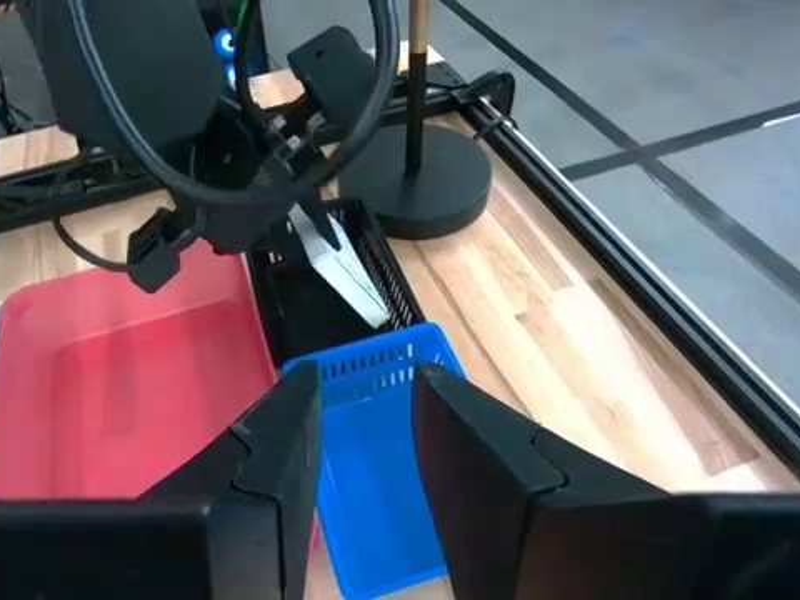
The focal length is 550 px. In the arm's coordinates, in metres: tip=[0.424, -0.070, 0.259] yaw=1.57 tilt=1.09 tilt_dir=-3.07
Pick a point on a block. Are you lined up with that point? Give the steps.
Block: at (335, 259)
Going straight down, the gripper lands: below the image
Offset right in the image ≈ -0.024 m
Offset up in the image ≈ 0.197 m
Image right, in the arm's axes = (cos(yaw), sin(yaw)) = (cos(1.57), sin(1.57)) = (0.001, 1.000)
Image up, in the arm's axes = (-sin(yaw), cos(yaw)) = (-1.000, 0.001)
Move = offset right × image right + offset up × image up = -0.024 × (0.001, 1.000) + 0.197 × (-1.000, 0.001) = (-0.197, -0.024) m
New position = tip + move = (0.424, -0.070) + (-0.197, -0.024) = (0.227, -0.094) m
Length of the move = √((-0.197)² + (-0.024)²) = 0.198 m
Lined up (within 0.02 m)? 0.198 ≥ 0.02, so no
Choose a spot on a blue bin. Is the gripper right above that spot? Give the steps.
Blue bin: at (375, 442)
Going straight down, the gripper lands: below the image
Offset right in the image ≈ -0.008 m
Offset up in the image ≈ 0.119 m
Image right, in the arm's axes = (cos(yaw), sin(yaw)) = (cos(1.57), sin(1.57)) = (0.001, 1.000)
Image up, in the arm's axes = (-sin(yaw), cos(yaw)) = (-1.000, 0.001)
Move = offset right × image right + offset up × image up = -0.008 × (0.001, 1.000) + 0.119 × (-1.000, 0.001) = (-0.119, -0.008) m
New position = tip + move = (0.424, -0.070) + (-0.119, -0.008) = (0.305, -0.078) m
Length of the move = √((-0.119)² + (-0.008)²) = 0.119 m
Lined up (within 0.02 m)? 0.119 ≥ 0.02, so no
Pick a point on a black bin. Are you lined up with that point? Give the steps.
Black bin: at (292, 309)
Going straight down, the gripper lands: below the image
Offset right in the image ≈ -0.065 m
Offset up in the image ≈ 0.216 m
Image right, in the arm's axes = (cos(yaw), sin(yaw)) = (cos(1.57), sin(1.57)) = (0.001, 1.000)
Image up, in the arm's axes = (-sin(yaw), cos(yaw)) = (-1.000, 0.001)
Move = offset right × image right + offset up × image up = -0.065 × (0.001, 1.000) + 0.216 × (-1.000, 0.001) = (-0.216, -0.065) m
New position = tip + move = (0.424, -0.070) + (-0.216, -0.065) = (0.208, -0.135) m
Length of the move = √((-0.216)² + (-0.065)²) = 0.226 m
Lined up (within 0.02 m)? 0.226 ≥ 0.02, so no
